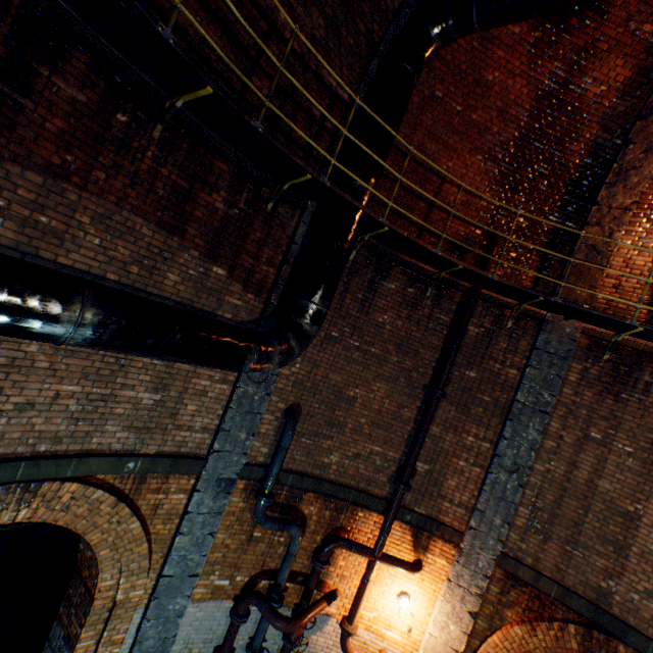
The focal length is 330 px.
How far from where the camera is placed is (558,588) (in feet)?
20.1

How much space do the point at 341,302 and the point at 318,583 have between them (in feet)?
19.3

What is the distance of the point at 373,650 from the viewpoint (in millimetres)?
6855

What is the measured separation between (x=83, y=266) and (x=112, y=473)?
3.04 metres

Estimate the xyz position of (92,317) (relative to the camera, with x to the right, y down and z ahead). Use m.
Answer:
(-2.01, -0.07, 2.80)

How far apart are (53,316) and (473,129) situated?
7.45 m

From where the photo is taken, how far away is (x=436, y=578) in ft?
22.4

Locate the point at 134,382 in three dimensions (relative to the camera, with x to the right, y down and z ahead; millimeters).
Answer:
(-2844, 822, 4828)

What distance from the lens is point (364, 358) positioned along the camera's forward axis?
679cm

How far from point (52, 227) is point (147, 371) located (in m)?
2.22

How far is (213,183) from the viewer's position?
4898mm

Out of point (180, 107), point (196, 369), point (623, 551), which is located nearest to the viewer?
point (180, 107)

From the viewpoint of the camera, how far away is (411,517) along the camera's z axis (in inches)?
269

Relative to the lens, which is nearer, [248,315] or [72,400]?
[72,400]

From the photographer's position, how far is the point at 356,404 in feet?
22.4

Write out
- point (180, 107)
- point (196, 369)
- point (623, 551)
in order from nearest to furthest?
point (180, 107)
point (196, 369)
point (623, 551)

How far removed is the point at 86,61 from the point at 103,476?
531cm

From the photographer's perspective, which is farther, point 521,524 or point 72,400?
point 521,524

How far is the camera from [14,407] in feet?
12.8

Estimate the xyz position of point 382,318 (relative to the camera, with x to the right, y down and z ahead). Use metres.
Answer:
(1.16, -0.16, 6.83)

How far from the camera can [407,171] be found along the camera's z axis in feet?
21.4

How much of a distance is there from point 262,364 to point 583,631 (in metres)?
7.50

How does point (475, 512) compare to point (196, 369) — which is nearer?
point (196, 369)
